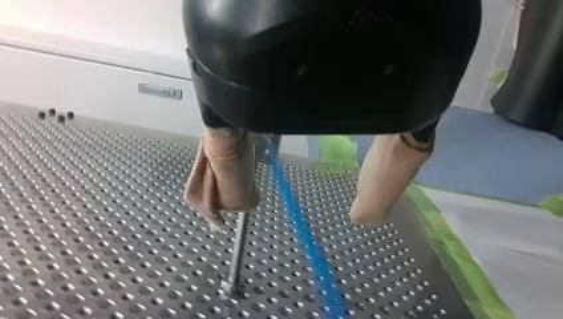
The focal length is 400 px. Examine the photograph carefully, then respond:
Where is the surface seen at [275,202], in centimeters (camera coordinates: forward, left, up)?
(49.2, 1.3, -3.7)

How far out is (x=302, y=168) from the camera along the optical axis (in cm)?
64.8

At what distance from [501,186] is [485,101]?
0.700 metres

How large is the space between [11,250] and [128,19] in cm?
109.6

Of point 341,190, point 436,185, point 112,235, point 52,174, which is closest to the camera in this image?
point 112,235

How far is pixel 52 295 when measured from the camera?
0.887 ft

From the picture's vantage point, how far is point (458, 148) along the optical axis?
906 mm

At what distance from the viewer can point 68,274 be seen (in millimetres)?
293

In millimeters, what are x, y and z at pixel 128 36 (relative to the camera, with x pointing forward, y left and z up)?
(1246, 486, 416)

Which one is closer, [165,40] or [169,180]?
[169,180]

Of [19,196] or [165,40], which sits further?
[165,40]

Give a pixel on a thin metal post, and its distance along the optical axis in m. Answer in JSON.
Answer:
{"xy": [235, 255], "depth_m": 0.304}

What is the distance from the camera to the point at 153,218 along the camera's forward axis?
1.295ft

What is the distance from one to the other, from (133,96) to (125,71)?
68 millimetres

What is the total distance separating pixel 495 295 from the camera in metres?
0.397

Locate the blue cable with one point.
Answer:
[312, 259]

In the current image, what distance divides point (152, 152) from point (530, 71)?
1.048m

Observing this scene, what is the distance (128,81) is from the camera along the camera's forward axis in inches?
42.66

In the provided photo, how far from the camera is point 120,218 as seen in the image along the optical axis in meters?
0.382
